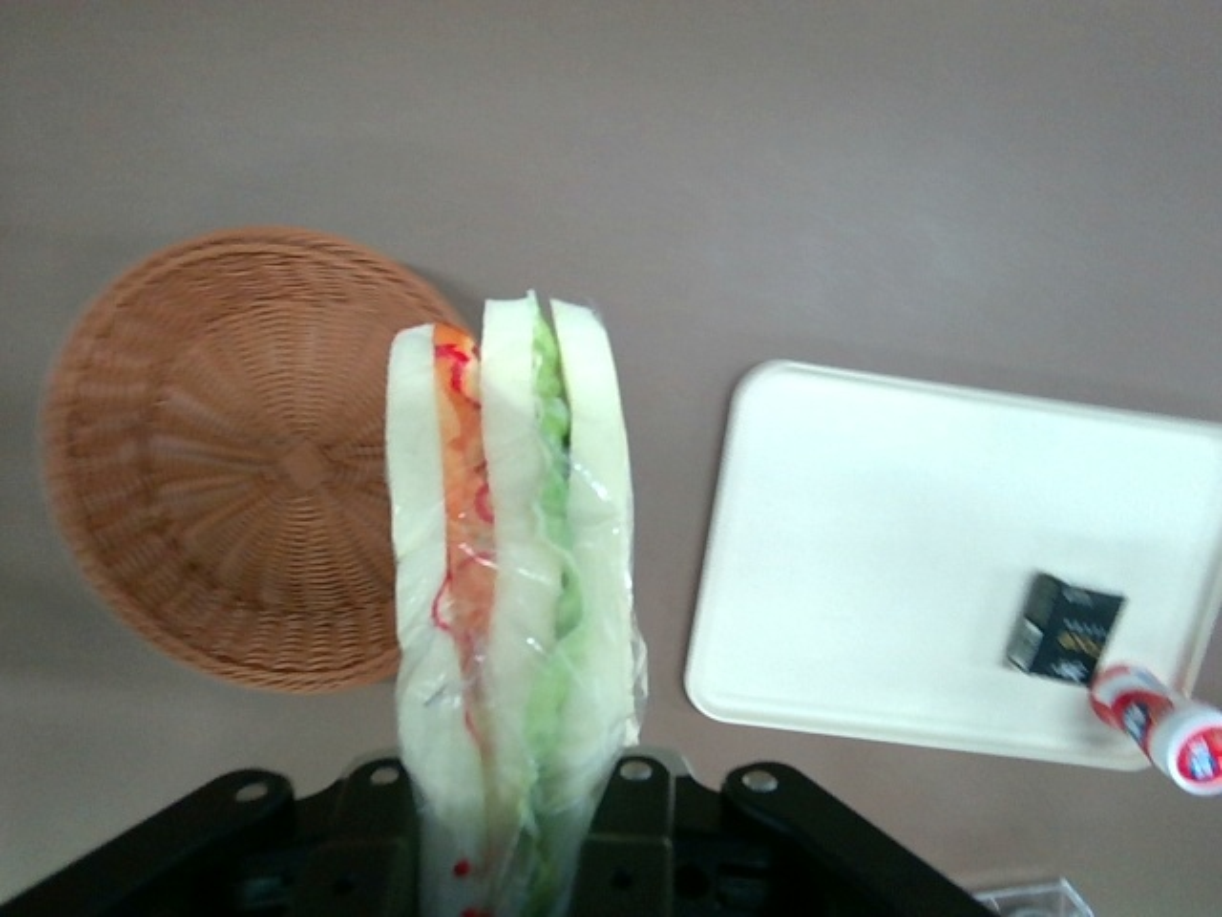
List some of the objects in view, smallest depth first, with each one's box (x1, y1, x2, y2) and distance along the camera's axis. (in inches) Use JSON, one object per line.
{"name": "red and white bottle", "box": [1090, 665, 1222, 795], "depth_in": 19.2}
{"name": "brown wicker basket", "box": [44, 227, 462, 692], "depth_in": 19.4}
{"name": "small black box", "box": [1006, 573, 1125, 684], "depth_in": 20.2}
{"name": "white tray", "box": [685, 363, 1222, 770], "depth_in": 21.0}

